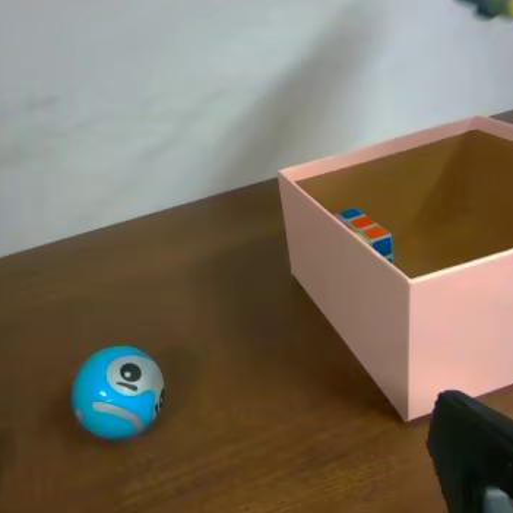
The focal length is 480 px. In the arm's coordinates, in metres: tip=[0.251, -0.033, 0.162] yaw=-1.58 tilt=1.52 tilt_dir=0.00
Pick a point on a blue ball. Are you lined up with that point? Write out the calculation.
Blue ball: at (117, 395)
Going straight down, the gripper lands: below the image
Gap right in the image ≈ -0.080 m
Gap up in the image ≈ 0.140 m
Image right, in the arm's axes = (cos(yaw), sin(yaw)) = (cos(-1.58), sin(-1.58)) = (-0.009, -1.000)
Image up, in the arm's axes = (-sin(yaw), cos(yaw)) = (1.000, -0.009)
Move = gap right × image right + gap up × image up = -0.080 × (-0.009, -1.000) + 0.140 × (1.000, -0.009) = (0.141, 0.079) m
New position = tip + move = (0.251, -0.033) + (0.141, 0.079) = (0.392, 0.046) m
Length of the move = √(0.141² + 0.079²) = 0.162 m
Lined up (within 0.02 m)? 0.162 ≥ 0.02, so no
